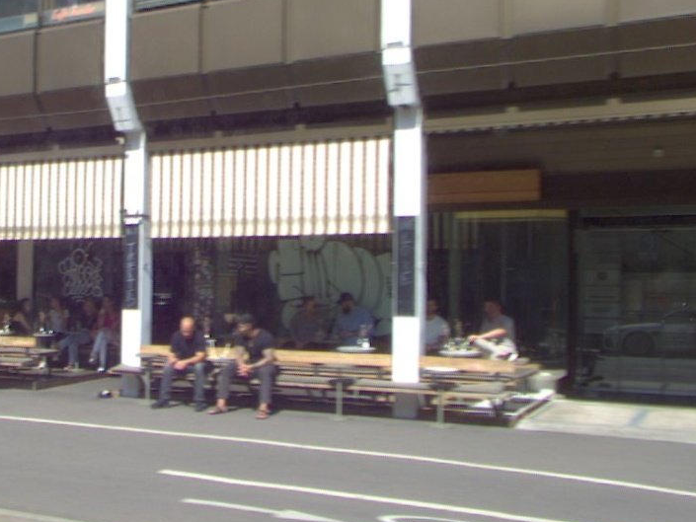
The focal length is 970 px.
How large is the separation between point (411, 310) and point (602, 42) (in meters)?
3.59

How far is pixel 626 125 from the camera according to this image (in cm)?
1408

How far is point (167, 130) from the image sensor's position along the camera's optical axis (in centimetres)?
1391

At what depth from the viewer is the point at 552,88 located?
11.9 meters

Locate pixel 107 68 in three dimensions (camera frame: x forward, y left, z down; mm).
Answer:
(13401, 3389, -2637)

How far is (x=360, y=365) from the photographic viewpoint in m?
13.5

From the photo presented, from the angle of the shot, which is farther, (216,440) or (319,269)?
(319,269)

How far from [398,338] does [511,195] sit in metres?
3.33

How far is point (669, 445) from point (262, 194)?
559 centimetres

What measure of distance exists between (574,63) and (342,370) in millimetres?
4271

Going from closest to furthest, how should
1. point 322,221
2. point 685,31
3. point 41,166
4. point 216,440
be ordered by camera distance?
point 216,440 < point 685,31 < point 322,221 < point 41,166

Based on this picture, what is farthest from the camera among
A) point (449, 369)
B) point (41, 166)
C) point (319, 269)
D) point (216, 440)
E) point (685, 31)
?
point (319, 269)

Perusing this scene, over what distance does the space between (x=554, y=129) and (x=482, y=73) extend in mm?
2796

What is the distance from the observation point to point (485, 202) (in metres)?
14.8

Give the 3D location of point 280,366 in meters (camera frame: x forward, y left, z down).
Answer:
(12.84, 0.91, 1.34)

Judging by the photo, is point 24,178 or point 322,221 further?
point 24,178

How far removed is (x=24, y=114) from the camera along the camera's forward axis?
1397 cm

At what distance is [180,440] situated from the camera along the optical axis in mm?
9797

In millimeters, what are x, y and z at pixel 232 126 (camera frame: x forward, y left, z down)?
(13651, 1640, -1815)

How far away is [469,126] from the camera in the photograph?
12244 millimetres

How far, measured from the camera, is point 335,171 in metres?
12.9

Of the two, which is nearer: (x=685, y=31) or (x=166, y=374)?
(x=685, y=31)

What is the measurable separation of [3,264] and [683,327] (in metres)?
14.4
